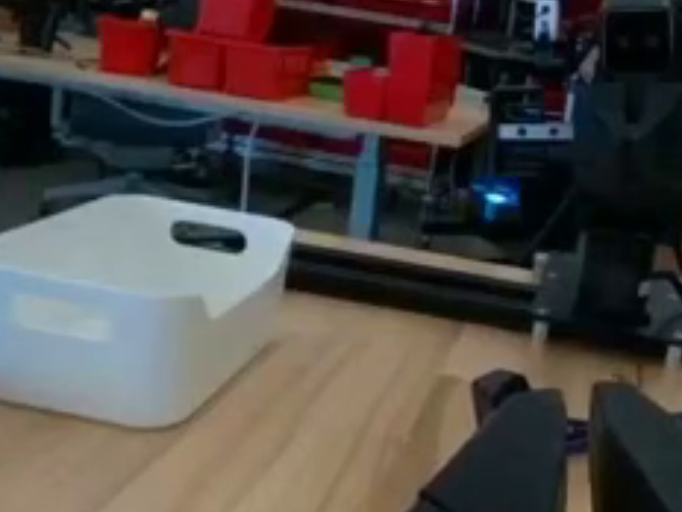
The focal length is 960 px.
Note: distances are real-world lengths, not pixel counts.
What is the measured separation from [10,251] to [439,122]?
5.856 feet

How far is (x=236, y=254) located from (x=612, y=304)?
29.1 centimetres

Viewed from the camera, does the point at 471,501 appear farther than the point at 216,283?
No

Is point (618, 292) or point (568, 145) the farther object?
point (618, 292)

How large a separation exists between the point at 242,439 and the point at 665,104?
0.318 meters

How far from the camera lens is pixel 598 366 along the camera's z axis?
702 millimetres

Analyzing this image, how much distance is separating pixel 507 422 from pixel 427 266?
764mm

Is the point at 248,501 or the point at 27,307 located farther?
the point at 27,307

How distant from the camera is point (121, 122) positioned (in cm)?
396.9

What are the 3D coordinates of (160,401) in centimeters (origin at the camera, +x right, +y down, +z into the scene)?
(-9.8, 8.2, 55.5)

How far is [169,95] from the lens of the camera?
238.0cm

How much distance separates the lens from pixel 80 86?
2.507 metres

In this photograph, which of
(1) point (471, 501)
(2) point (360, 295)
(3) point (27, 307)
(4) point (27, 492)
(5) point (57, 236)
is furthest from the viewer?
(2) point (360, 295)

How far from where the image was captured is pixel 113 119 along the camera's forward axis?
396.1cm

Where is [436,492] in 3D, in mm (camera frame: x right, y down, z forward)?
(8, 19, 75)

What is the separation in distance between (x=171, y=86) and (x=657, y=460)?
2404 mm

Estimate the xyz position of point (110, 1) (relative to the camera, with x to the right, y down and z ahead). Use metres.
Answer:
(-0.636, -0.719, 2.846)

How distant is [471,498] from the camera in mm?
74

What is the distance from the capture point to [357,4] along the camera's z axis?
426.3cm

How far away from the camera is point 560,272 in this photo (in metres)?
0.787

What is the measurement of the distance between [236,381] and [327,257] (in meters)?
0.242

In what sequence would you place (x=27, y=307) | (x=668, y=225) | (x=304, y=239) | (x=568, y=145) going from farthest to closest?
1. (x=304, y=239)
2. (x=668, y=225)
3. (x=568, y=145)
4. (x=27, y=307)

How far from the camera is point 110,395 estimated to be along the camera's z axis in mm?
557
